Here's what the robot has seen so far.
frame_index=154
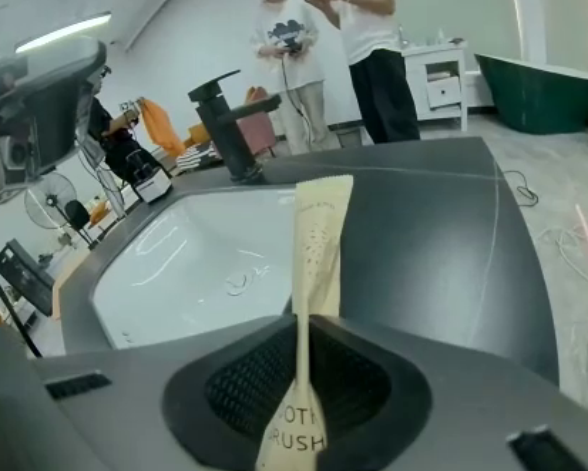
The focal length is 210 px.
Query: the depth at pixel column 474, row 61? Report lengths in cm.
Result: 136.5 cm
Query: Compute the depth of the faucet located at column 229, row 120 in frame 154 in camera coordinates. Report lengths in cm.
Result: 31.5 cm
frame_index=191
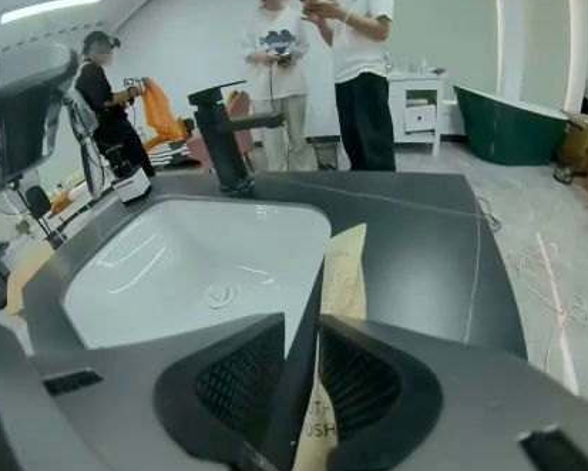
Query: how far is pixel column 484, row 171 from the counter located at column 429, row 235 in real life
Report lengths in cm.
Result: 209.9 cm
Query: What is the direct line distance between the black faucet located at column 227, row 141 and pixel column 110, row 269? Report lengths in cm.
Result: 33.9 cm
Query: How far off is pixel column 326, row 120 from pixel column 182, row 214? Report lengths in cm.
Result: 258.2 cm
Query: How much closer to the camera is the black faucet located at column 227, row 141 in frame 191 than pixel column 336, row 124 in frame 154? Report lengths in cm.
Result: 221.3 cm
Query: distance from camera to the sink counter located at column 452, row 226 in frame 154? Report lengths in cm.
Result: 16.0 cm
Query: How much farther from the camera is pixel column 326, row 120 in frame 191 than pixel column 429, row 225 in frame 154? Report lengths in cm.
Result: 230.0 cm
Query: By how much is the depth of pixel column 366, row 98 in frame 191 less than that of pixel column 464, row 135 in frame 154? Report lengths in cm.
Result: 47.9 cm
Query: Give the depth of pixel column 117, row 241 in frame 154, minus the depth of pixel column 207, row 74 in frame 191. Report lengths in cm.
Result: -200.8 cm
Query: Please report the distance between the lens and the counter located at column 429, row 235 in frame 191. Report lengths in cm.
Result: 21.6 cm
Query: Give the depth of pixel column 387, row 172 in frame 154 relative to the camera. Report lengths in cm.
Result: 24.6 cm
